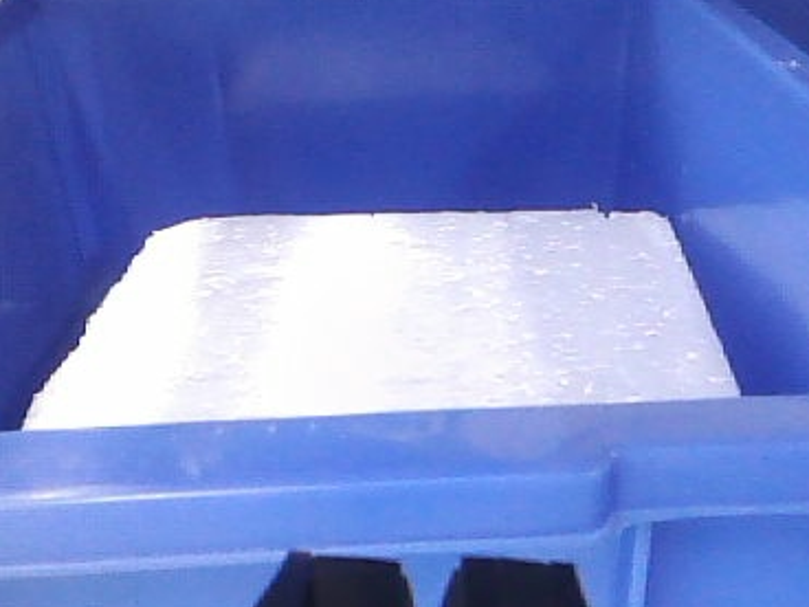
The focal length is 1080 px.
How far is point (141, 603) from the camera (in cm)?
20.4
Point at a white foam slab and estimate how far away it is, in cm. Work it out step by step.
Pixel: (251, 315)
Endpoints: (88, 325), (699, 297)
Size in the image = sqrt((699 - 88)**2 + (325 - 297)**2) = 612 px
Physical size ~ 24.1 cm
Depth = focal length * physical size / size in the image = 1080 * 24.1 / 612 = 42.5 cm
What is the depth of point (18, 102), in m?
0.545
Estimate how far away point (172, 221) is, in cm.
65.2
